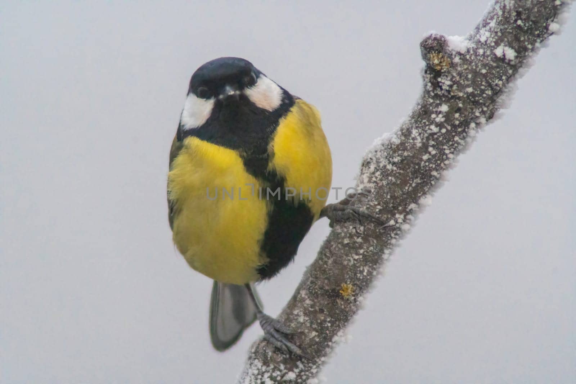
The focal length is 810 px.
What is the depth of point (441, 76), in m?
0.226
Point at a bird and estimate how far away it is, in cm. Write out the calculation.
Pixel: (245, 190)
Edge pixels: (238, 338), (245, 59)
Size in pixels = sqrt((245 - 238)^2 + (338 - 59)^2) = 279 px
True size: about 8.5 cm
Distance from the camera = focal length * true size / size in pixels = 810 * 8.5 / 279 = 24.7 cm
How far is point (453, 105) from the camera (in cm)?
22.9
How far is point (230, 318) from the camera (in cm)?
30.7
